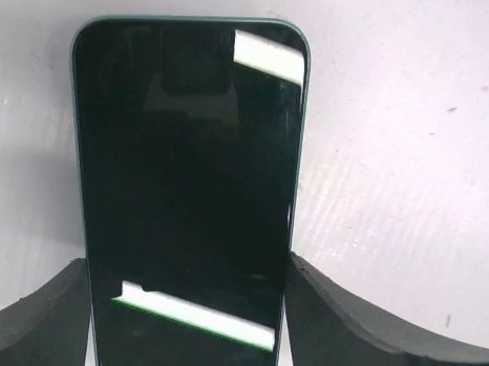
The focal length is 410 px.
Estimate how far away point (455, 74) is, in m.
0.170
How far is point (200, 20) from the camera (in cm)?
12.1
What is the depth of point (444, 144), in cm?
17.7
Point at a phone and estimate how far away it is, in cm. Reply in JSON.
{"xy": [189, 107], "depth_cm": 12.6}
